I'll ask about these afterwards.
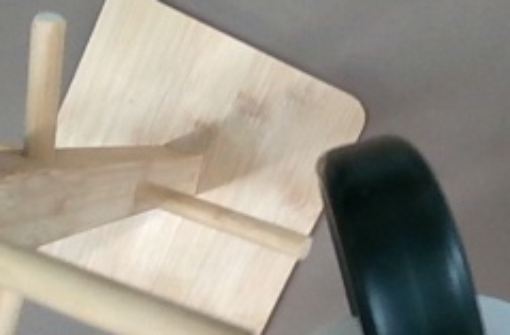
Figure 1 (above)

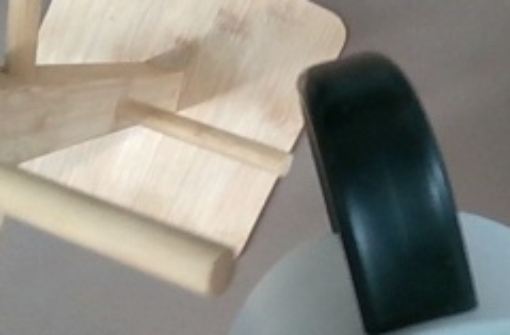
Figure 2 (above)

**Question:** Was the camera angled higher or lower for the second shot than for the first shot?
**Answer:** lower

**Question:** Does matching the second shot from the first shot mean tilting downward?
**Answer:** yes

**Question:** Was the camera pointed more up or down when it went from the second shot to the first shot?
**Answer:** up

